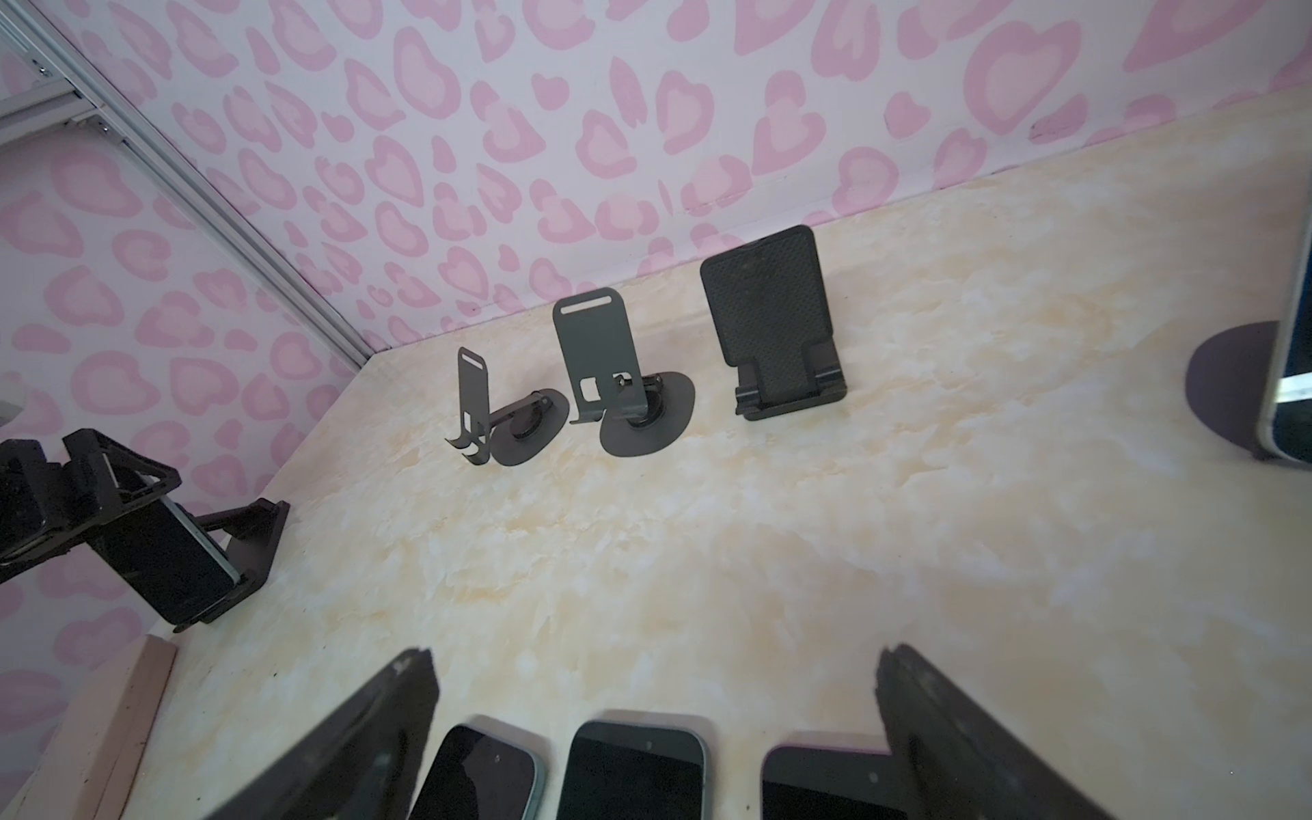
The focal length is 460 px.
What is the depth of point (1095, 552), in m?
0.20
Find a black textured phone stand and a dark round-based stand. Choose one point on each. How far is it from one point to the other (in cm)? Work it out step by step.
Black textured phone stand: at (762, 283), depth: about 27.8 cm
Dark round-based stand: at (635, 436), depth: about 35.8 cm
Offset in the image plane: about 12.1 cm
Depth offset = 35.8 - 27.8 = 8.0 cm
Total distance = sqrt(offset in the image plane^2 + depth offset^2) = sqrt(12.1^2 + 8.0^2) = 14.5 cm
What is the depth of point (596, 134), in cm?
46.5
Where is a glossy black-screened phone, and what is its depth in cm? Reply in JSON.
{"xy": [831, 784], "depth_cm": 17.6}
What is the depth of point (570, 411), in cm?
41.8
